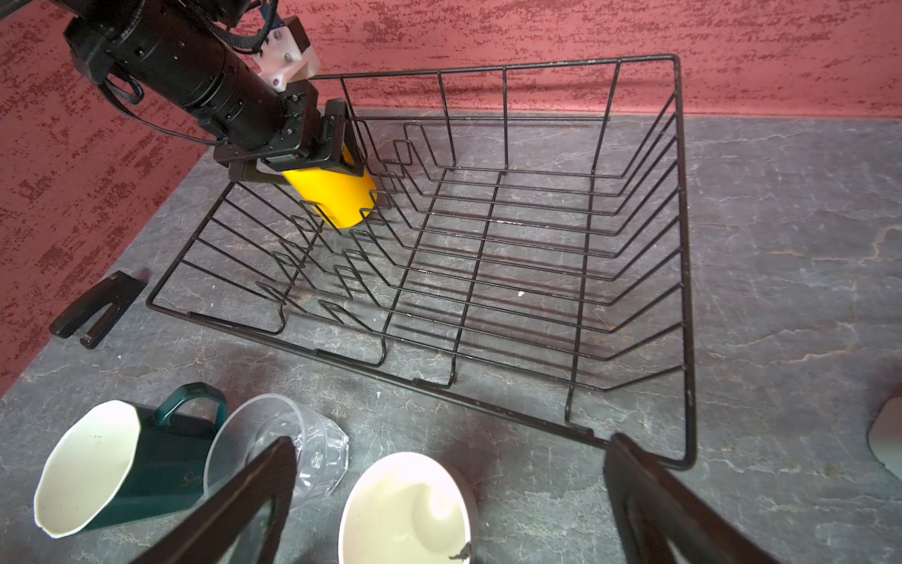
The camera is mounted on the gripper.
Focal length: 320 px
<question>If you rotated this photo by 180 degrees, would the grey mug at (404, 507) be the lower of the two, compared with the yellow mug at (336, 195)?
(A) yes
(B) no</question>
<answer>(B) no</answer>
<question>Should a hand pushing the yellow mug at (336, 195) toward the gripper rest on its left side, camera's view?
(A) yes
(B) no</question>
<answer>(A) yes</answer>
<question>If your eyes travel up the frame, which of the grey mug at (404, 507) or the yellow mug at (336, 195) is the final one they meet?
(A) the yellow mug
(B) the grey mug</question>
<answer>(A) the yellow mug</answer>
